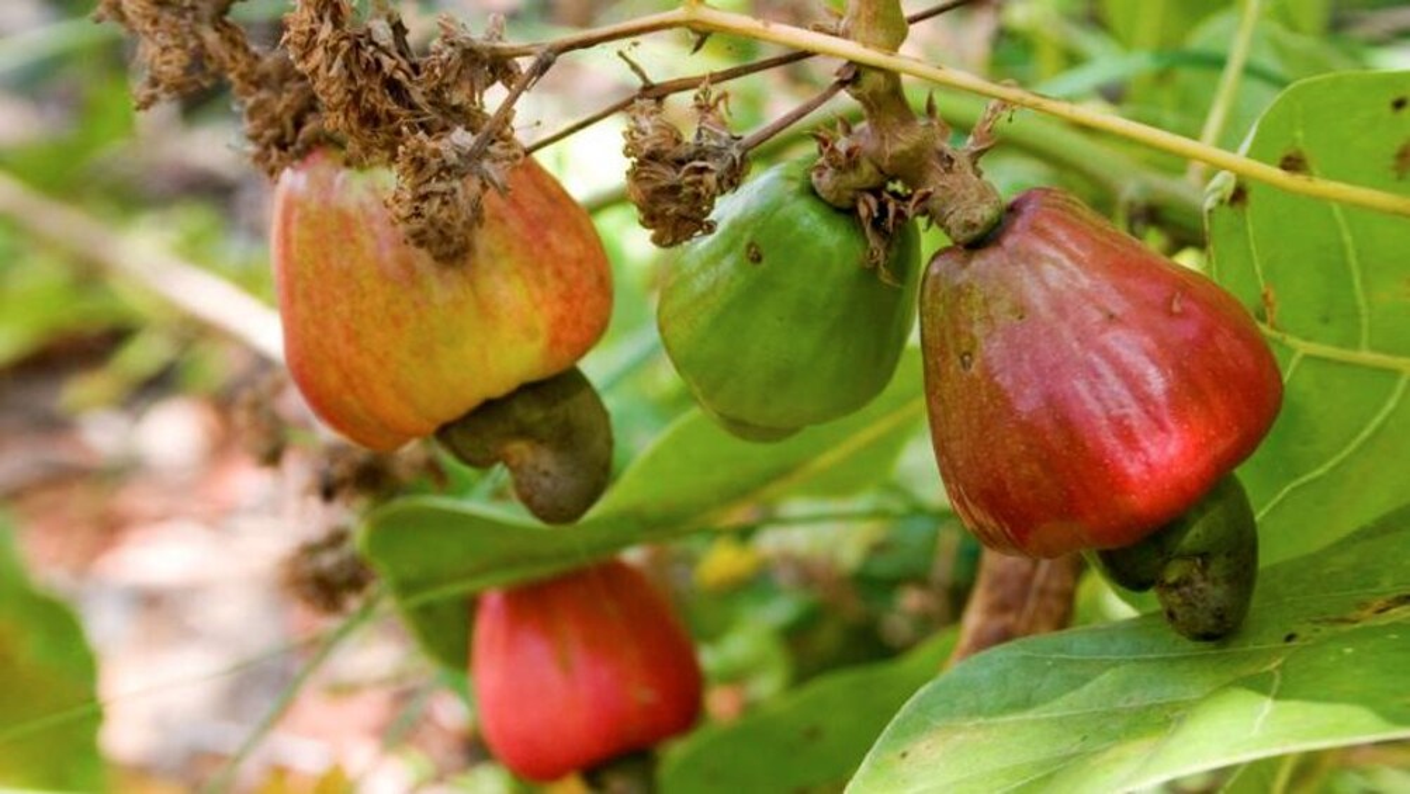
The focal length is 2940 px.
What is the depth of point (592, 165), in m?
0.766
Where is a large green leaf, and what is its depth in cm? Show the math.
Pixel: (629, 510)
Opposite edges: (388, 582), (921, 413)
Span in pixels = √((921 − 388)² + (582 − 413)²) = 559 px
Real span ≈ 11.7 cm
Distance = focal length × real span ÷ span in pixels = 2940 × 11.7 ÷ 559 = 61.5 cm
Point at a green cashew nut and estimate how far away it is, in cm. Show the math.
Pixel: (541, 444)
Opposite edges: (443, 425), (610, 464)
Span in pixels = √((610 − 443)² + (464 − 425)²) = 171 px
Real span ≈ 3.0 cm
Distance = focal length × real span ÷ span in pixels = 2940 × 3.0 ÷ 171 = 51.6 cm
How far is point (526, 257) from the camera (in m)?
0.480
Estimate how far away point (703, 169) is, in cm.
44.7
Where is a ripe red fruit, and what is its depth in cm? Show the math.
Pixel: (1084, 381)
Opposite edges: (927, 271), (1220, 477)
Span in pixels = √((1220 − 927)² + (477 − 271)²) = 358 px
Real span ≈ 5.3 cm
Distance = focal length × real span ÷ span in pixels = 2940 × 5.3 ÷ 358 = 43.5 cm
